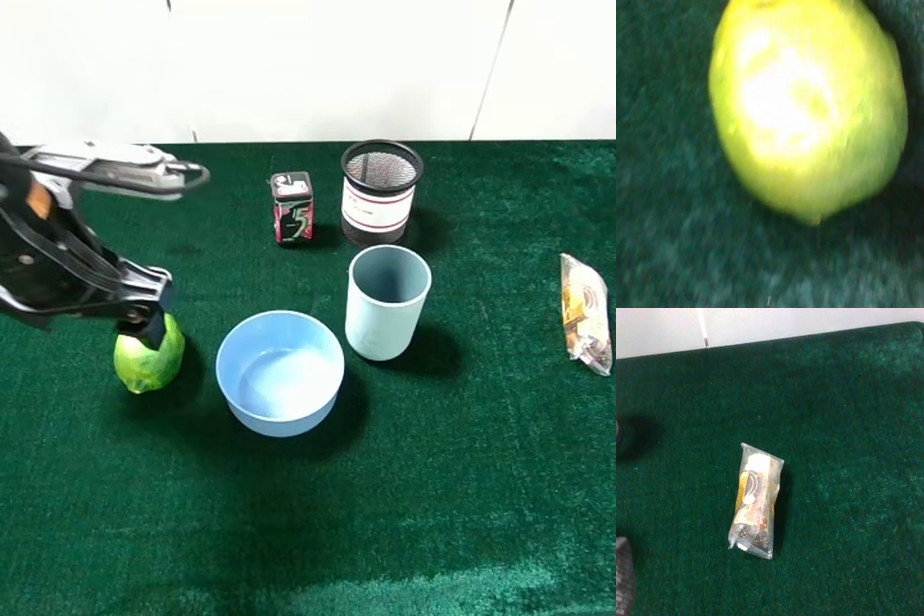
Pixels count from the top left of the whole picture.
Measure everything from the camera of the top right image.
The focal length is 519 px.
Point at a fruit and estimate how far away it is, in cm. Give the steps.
Location: (807, 89)
Edges: (718, 131), (894, 41)
Size in the image = sqrt((894 - 718)^2 + (131 - 41)^2) = 198 px
Real size: about 6.1 cm
Distance from the camera = focal length * real size / size in the image = 519 * 6.1 / 198 = 16.0 cm
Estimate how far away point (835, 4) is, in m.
0.148
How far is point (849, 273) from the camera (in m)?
0.225
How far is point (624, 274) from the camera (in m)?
0.223
